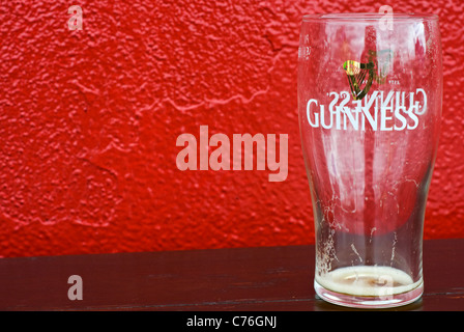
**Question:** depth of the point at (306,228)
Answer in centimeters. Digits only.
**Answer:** 74.6

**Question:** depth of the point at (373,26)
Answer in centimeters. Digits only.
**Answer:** 52.1

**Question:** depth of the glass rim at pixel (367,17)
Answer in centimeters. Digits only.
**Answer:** 53.3

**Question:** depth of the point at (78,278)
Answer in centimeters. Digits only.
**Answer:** 61.5

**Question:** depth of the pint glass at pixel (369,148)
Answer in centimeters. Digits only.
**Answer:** 53.0

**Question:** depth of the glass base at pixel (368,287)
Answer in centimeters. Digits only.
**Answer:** 54.8

